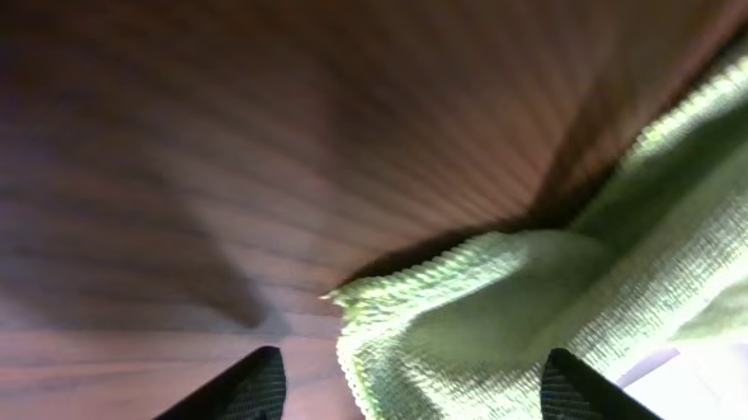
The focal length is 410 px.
In the pointing direction, the distance still to close between the jaws and the green cloth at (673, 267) is 16 mm.
To bring the tool in line with the green cloth, nudge it right.
Seen from the wrist camera, the green cloth sits off the gripper axis vertically, at 18 mm up.
